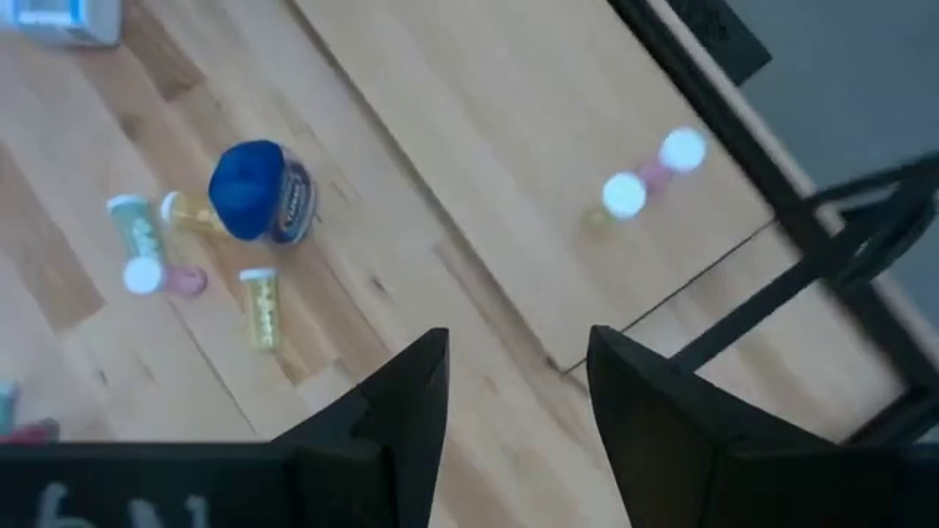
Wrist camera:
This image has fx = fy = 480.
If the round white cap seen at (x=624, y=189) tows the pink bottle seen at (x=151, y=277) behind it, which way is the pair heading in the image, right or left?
Right
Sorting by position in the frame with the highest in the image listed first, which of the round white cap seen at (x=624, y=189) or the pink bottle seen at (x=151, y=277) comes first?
The round white cap
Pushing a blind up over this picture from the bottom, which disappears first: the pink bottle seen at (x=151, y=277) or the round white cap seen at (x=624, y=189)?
The pink bottle
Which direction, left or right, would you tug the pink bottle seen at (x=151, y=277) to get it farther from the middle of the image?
Left
